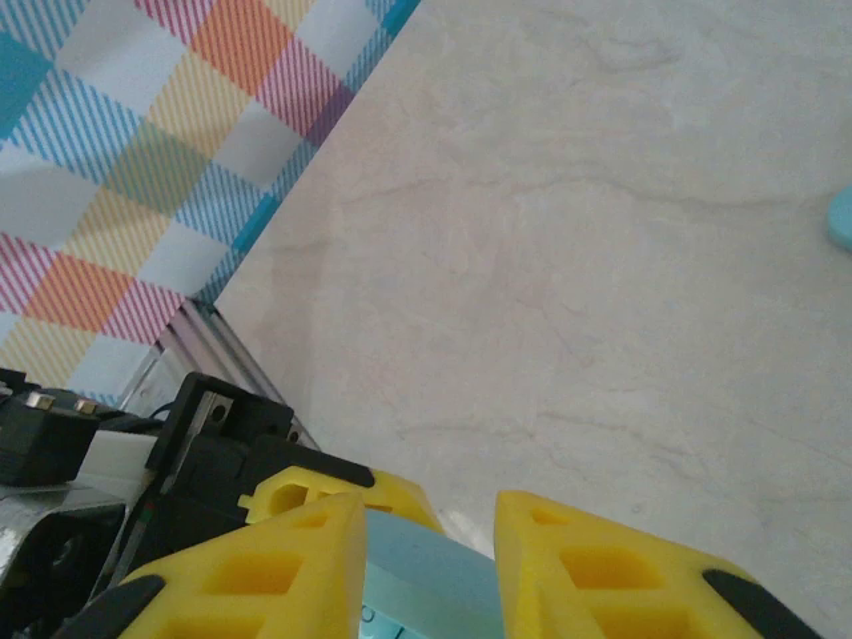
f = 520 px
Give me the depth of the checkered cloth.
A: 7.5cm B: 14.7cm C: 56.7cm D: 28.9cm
C
